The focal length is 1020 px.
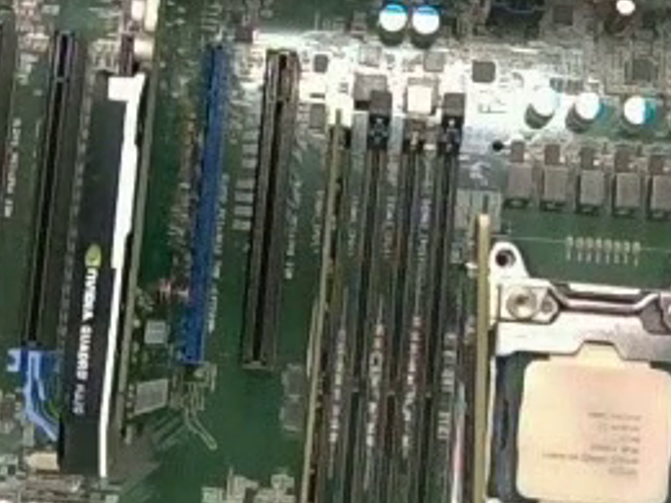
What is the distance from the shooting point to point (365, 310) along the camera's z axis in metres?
0.29

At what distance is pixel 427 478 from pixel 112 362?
0.339ft

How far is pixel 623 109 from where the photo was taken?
0.28 m

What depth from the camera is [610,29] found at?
0.29m

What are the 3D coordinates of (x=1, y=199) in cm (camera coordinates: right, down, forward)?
(-9.4, -1.4, 29.7)

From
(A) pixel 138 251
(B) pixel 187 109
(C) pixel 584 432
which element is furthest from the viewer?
(C) pixel 584 432

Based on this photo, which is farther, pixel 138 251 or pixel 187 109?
pixel 187 109

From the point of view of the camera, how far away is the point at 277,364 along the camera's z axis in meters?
0.29

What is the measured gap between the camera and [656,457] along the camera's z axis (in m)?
0.28

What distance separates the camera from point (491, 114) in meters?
0.29

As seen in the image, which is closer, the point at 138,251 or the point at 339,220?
the point at 138,251

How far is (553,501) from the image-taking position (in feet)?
0.91

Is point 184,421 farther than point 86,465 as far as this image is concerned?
Yes

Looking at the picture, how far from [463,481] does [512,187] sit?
0.08m

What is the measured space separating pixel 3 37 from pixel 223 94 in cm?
6.3

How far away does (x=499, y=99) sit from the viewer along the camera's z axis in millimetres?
294

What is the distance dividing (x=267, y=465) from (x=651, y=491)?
0.11 metres

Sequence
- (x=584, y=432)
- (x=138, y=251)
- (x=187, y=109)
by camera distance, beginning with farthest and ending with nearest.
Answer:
(x=584, y=432)
(x=187, y=109)
(x=138, y=251)

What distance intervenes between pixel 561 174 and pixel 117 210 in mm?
126

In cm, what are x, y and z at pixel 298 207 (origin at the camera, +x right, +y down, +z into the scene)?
(-1.0, -1.2, 29.4)

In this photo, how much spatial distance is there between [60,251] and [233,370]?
5.8 cm

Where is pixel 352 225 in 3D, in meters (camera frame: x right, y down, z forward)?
(0.005, -0.007, 0.290)

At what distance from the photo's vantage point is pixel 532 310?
282mm
